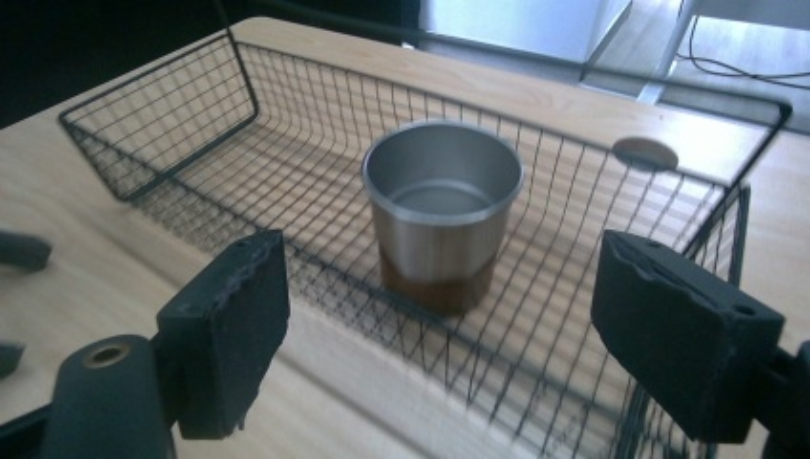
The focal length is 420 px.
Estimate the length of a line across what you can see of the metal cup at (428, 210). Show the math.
Actual size ≈ 7.0 cm
Edge pixels: (368, 191), (503, 234)
Apparent size = √((503 − 368)² + (234 − 191)²) = 142 px
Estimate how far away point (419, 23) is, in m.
2.04
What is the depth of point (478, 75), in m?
0.45
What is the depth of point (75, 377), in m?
0.05
